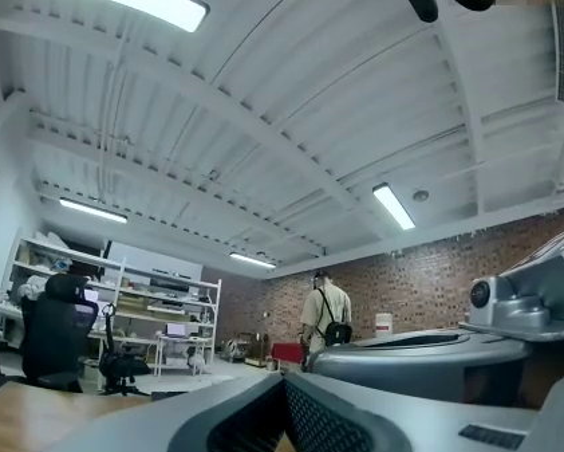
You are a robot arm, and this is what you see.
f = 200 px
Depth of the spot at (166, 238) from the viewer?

395.7 cm

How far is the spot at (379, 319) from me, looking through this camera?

255.1 cm

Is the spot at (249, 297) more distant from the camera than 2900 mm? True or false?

true

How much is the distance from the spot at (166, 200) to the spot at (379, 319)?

381.0 cm

